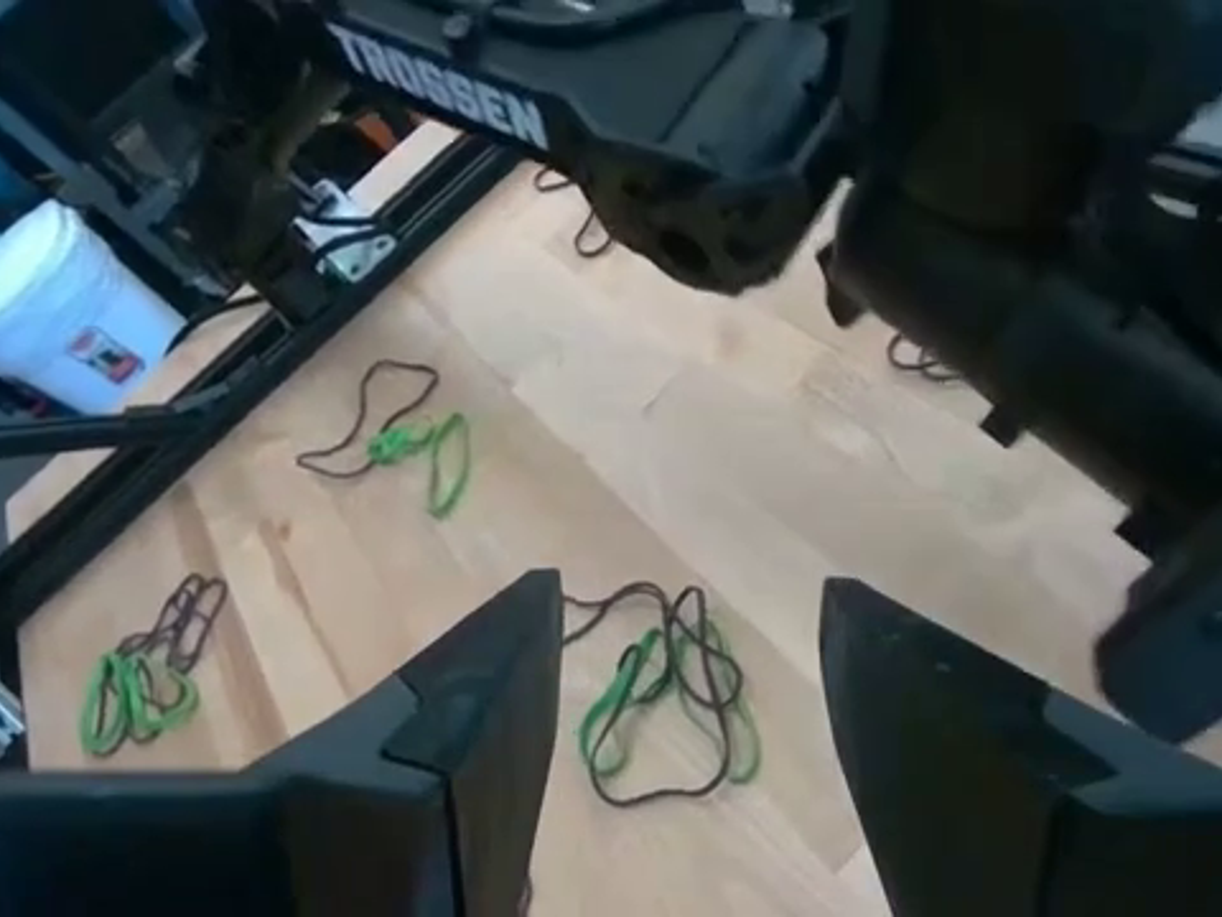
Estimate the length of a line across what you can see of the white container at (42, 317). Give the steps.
Physical size ~ 39.5 cm
Opposite edges: (4, 375), (118, 262)
Size in pixels = sqrt((118 - 4)**2 + (375 - 262)**2) = 161 px
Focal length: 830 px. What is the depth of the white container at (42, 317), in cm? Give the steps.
Depth = focal length * physical size / size in pixels = 830 * 39.5 / 161 = 203.6 cm
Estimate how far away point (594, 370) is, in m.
0.53
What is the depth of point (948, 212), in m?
0.18
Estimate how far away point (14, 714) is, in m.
0.60
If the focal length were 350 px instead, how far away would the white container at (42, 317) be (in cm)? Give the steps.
Depth = focal length * physical size / size in pixels = 350 * 39.5 / 161 = 85.9 cm
